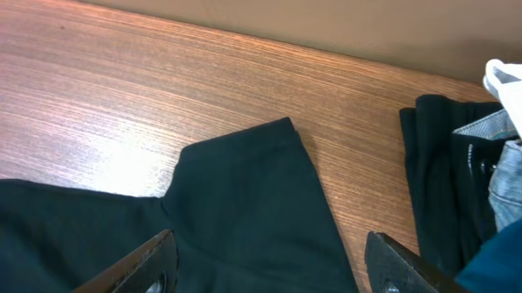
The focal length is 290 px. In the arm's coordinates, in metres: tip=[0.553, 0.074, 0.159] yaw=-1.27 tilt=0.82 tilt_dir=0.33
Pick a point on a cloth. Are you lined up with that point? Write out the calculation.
Cloth: pixel (513, 271)
Where the gripper would land, going straight down: (283, 253)
Offset right in the picture ≈ 0.135 m
Offset up in the picture ≈ -0.010 m
Picture right, in the arm's axes = (cos(yaw), sin(yaw)) = (cos(-1.27), sin(-1.27)) = (0.296, -0.955)
Picture up, in the arm's axes = (-sin(yaw), cos(yaw)) = (0.955, 0.296)
Move = offset right × picture right + offset up × picture up = 0.135 × (0.296, -0.955) + (-0.010) × (0.955, 0.296) = (0.030, -0.132) m
New position = tip + move = (0.553, 0.074) + (0.030, -0.132) = (0.583, -0.058) m
Length of the move = √(0.030² + (-0.132)²) = 0.135 m
Lined up (within 0.02 m)? 0.135 ≥ 0.02, so no
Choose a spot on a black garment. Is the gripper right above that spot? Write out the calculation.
Black garment: pixel (242, 207)
Where the gripper would land, going straight down: (283, 253)
Offset right in the picture ≈ -0.038 m
Offset up in the picture ≈ 0.039 m
Picture right, in the arm's axes = (cos(yaw), sin(yaw)) = (cos(-1.27), sin(-1.27)) = (0.296, -0.955)
Picture up, in the arm's axes = (-sin(yaw), cos(yaw)) = (0.955, 0.296)
Move = offset right × picture right + offset up × picture up = -0.038 × (0.296, -0.955) + 0.039 × (0.955, 0.296) = (0.026, 0.048) m
New position = tip + move = (0.553, 0.074) + (0.026, 0.048) = (0.579, 0.122) m
Length of the move = √(0.026² + 0.048²) = 0.055 m
Lined up (within 0.02 m)? 0.055 ≥ 0.02, so no
